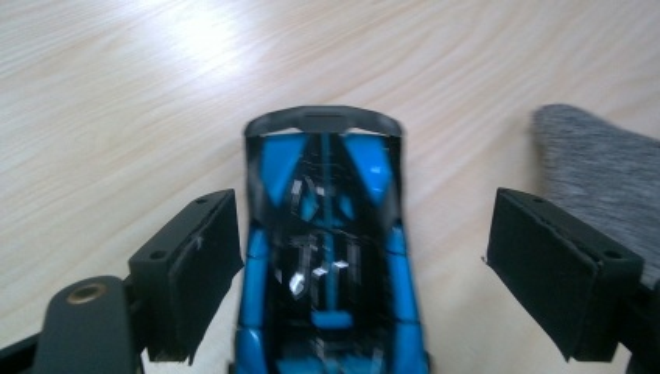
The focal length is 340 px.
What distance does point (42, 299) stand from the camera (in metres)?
0.136

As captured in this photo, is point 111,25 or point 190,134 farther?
point 111,25

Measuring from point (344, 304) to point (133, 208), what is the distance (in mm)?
111

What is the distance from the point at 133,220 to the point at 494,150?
18.6cm

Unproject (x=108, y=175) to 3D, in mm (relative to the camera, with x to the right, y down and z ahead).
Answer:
(-110, -6, 166)

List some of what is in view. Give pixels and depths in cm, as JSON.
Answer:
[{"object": "blue-and-black toy car", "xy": [327, 257], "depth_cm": 12.0}]

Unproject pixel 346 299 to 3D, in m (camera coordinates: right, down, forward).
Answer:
(0.005, 0.038, 0.115)

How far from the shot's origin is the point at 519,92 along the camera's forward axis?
20.8 centimetres

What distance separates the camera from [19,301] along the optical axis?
0.135m

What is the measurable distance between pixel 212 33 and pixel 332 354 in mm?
207

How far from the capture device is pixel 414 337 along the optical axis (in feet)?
0.369

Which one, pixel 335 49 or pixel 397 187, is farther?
pixel 335 49

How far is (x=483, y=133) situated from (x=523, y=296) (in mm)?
135

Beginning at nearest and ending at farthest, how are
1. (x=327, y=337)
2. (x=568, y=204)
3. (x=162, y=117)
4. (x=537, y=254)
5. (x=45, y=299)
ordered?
1. (x=537, y=254)
2. (x=327, y=337)
3. (x=45, y=299)
4. (x=568, y=204)
5. (x=162, y=117)

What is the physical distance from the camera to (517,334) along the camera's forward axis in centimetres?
13.8

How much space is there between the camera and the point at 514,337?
0.451 feet

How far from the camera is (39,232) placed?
150mm

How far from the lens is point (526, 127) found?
0.194 m
